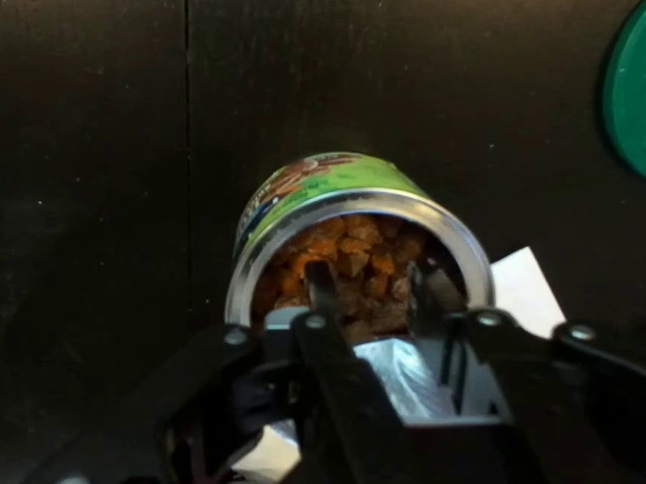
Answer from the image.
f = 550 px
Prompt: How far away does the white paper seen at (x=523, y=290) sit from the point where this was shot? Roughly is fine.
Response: 24 cm.

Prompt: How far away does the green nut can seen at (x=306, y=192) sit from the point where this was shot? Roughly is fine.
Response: 17 cm.

